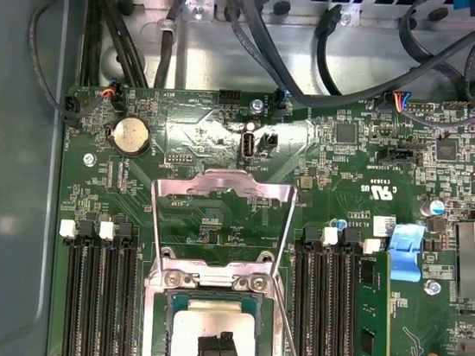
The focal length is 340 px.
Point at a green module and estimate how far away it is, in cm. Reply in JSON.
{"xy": [376, 324], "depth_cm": 16.4}
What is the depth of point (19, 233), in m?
0.159
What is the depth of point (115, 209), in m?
0.193
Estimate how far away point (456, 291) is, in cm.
18.8
